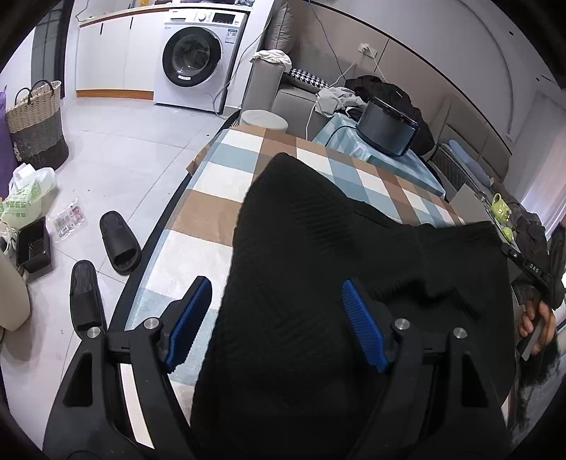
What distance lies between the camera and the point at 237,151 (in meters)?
0.363

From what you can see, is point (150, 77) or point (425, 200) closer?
point (425, 200)

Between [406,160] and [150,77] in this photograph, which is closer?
[406,160]

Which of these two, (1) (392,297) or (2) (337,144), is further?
(2) (337,144)

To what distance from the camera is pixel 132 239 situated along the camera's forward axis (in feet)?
2.275

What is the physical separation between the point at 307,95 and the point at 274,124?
0.442m

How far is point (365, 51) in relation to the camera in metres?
1.639

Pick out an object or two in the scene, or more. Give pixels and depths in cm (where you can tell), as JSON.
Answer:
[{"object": "black ribbed knit garment", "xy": [318, 283]}, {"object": "checked tablecloth", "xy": [219, 212], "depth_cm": 25.8}]

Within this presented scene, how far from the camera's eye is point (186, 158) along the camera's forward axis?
46.35 inches

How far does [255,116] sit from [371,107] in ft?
2.292

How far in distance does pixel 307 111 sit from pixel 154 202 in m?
1.116

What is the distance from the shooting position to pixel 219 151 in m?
0.350

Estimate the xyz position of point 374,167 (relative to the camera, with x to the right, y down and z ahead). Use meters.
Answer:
(0.261, -0.146, 0.511)

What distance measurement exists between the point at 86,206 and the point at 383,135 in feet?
4.516

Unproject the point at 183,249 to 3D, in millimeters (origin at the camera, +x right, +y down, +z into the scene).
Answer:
(-93, 26, 210)

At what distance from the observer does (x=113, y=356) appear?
0.053 meters

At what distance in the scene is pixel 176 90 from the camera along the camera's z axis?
152.9 cm

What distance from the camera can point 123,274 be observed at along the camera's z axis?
63.0 centimetres
